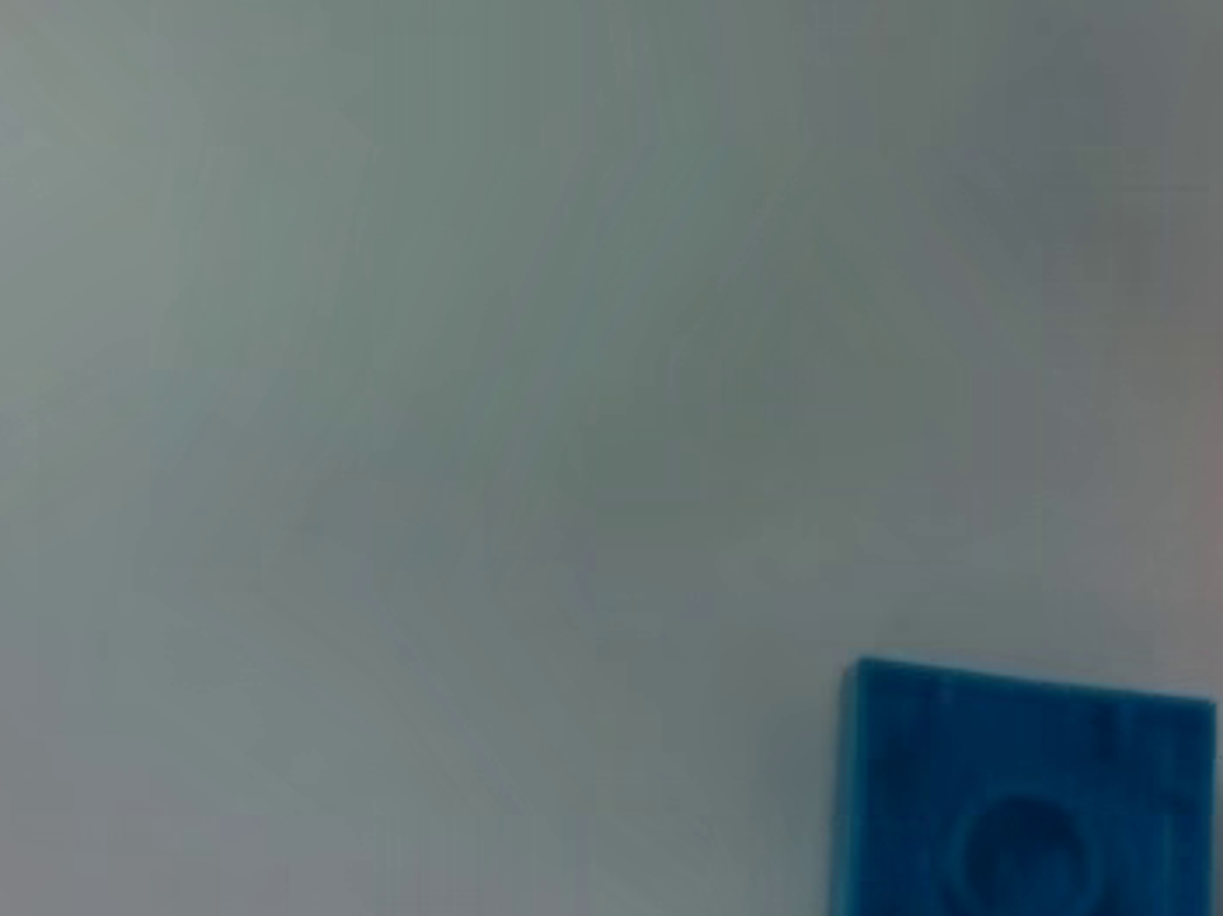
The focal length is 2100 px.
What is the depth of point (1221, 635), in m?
0.210
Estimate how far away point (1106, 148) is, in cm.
22.3
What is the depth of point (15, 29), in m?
0.226
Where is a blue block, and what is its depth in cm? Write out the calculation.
Position in the image: (1019, 855)
Edges: (835, 845), (1213, 883)
Apparent span = sqrt((1213 - 835)^2 + (883 - 845)^2) = 380 px
Actual span: about 3.4 cm
Distance from the camera = focal length * actual span / apparent span = 2100 * 3.4 / 380 = 18.8 cm
